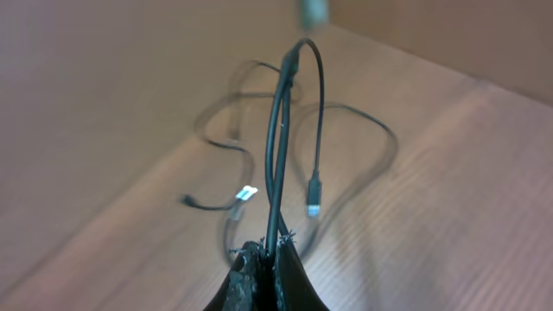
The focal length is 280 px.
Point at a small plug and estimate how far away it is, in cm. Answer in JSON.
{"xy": [314, 187], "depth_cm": 47.5}
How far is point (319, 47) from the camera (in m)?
0.651
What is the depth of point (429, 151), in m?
0.460
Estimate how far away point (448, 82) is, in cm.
52.2
